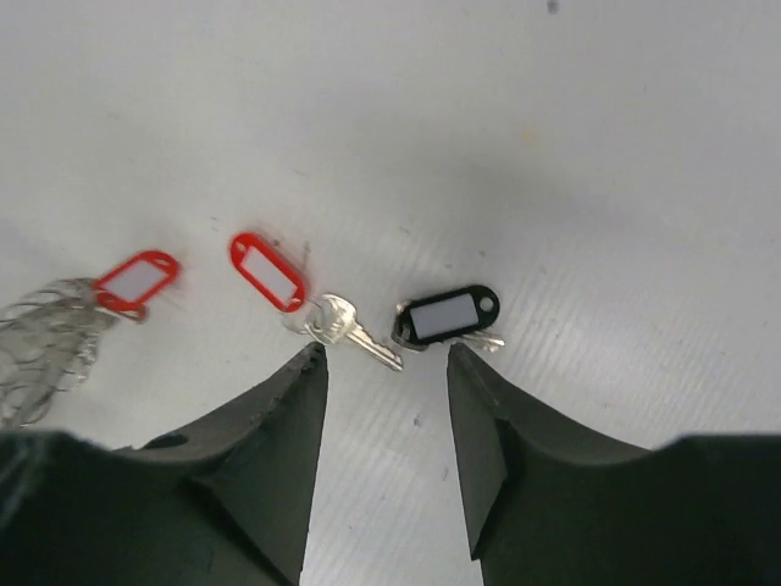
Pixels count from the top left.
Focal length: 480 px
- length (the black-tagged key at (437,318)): 2.0 inches
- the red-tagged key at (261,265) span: 1.9 inches
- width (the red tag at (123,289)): 0.9 inches
